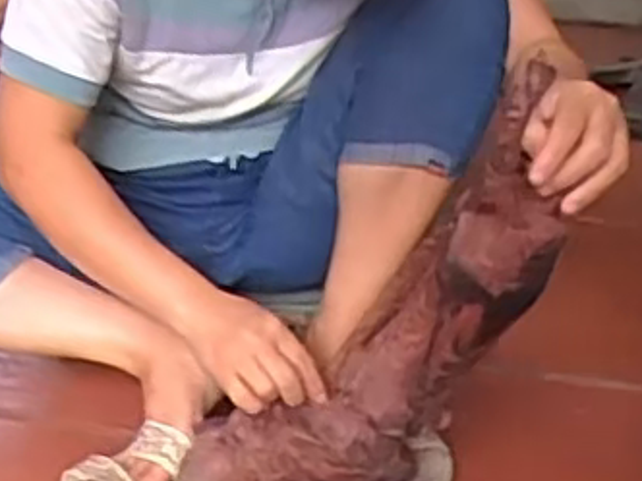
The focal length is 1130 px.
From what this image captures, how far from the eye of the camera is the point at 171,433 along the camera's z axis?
3.125ft

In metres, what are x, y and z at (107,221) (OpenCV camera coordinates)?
(-0.182, -0.017, 0.954)

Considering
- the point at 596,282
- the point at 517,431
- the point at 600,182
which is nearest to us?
the point at 600,182

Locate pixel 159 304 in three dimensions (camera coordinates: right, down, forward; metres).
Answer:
(-0.136, 0.054, 0.943)

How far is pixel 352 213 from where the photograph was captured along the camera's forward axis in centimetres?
106.3

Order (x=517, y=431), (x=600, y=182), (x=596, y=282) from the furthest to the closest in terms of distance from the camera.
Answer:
(x=596, y=282) → (x=517, y=431) → (x=600, y=182)

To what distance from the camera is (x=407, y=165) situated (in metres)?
1.02

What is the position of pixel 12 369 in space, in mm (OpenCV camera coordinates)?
(-327, 137, 1171)

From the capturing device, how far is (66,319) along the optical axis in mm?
1029

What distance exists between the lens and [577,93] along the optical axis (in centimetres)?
78.9

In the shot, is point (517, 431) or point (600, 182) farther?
point (517, 431)

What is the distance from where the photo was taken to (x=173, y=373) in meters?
1.00

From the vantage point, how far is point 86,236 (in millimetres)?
950

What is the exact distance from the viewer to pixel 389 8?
3.273ft

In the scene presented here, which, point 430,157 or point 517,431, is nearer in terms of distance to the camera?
point 430,157

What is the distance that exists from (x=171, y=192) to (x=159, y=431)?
27.6 centimetres

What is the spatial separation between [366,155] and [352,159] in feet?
0.04

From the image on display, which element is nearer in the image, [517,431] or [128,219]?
[128,219]

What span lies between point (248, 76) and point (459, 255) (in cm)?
31.9

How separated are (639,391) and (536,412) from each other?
166 mm

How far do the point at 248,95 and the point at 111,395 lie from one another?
0.34m

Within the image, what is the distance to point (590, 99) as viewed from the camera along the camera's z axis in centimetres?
78.9

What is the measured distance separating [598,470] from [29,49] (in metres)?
0.67
